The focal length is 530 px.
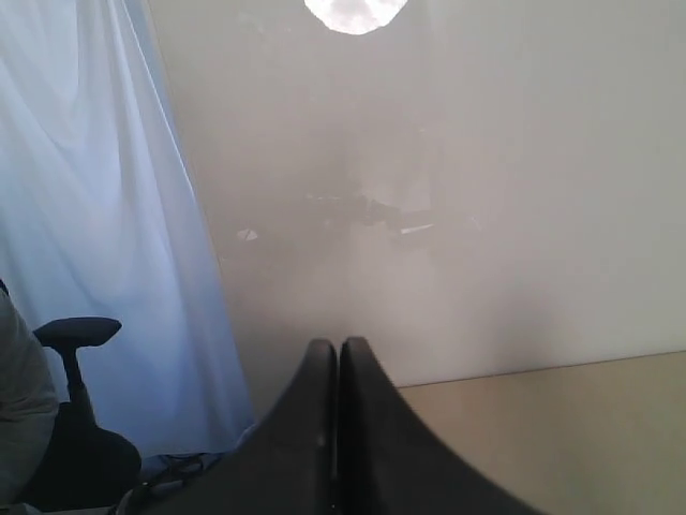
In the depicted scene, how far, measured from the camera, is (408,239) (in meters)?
0.81

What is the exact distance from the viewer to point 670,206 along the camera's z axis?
78.7 centimetres

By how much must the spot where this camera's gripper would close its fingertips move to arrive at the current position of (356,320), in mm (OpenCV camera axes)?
(25, 107, 741)

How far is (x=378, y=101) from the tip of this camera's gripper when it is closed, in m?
0.63

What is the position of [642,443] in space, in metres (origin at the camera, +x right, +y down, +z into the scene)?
(0.418, 0.289, 0.739)

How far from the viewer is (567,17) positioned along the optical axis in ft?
2.21

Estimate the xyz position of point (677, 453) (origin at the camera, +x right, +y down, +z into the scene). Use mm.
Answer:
(451, 292, 713)

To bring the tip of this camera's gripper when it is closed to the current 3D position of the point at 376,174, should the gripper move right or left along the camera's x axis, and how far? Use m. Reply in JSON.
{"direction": "right", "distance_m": 0.051}

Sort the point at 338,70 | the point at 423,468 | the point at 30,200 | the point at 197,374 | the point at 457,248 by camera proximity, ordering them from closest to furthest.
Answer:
the point at 423,468 → the point at 338,70 → the point at 457,248 → the point at 30,200 → the point at 197,374

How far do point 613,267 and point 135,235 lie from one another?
863mm

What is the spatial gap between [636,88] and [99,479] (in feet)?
3.42

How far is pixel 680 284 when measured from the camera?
843 millimetres

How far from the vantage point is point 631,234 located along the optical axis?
0.81 m

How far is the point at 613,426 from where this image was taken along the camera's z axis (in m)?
0.78

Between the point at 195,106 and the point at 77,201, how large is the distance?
0.45m

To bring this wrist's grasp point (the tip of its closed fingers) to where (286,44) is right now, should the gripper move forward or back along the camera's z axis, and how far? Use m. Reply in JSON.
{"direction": "forward", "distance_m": 0.568}

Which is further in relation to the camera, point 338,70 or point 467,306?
point 467,306

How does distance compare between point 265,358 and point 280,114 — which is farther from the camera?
point 265,358

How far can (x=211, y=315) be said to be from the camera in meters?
1.08

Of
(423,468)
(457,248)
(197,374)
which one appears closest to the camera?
(423,468)

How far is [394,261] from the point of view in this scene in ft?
2.69

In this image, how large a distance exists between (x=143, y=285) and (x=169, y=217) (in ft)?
0.67

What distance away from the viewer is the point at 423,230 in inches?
31.42

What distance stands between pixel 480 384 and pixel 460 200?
0.34 metres

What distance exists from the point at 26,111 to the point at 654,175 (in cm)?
102.7

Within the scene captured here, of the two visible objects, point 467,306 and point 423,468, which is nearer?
point 423,468

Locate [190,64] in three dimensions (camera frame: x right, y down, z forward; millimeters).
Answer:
(-199, -224, 699)
